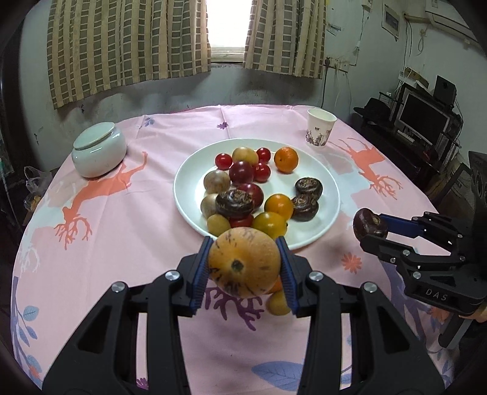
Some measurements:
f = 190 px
Q: Is it false that the speckled orange-yellow round fruit at (244, 258) is closer to the camera than the dark chestnut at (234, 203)?
A: No
Q: If the arm drove the camera straight at either of the paper cup or the speckled orange-yellow round fruit at (244, 258) at the same speed, which would leave more time to stop before impact?
A: The paper cup
Q: If the camera pans left, does the paper cup leave the frame earlier or later than whatever is at the centre right now?
A: Earlier
Q: In a frame centered on the paper cup with image x pointing right, is the x coordinate of the dark chestnut negative or positive?
A: Negative
Q: Is the sign of range_to(the paper cup) minus range_to(the small yellow fruit at (276, 305)) negative or positive?
A: Positive
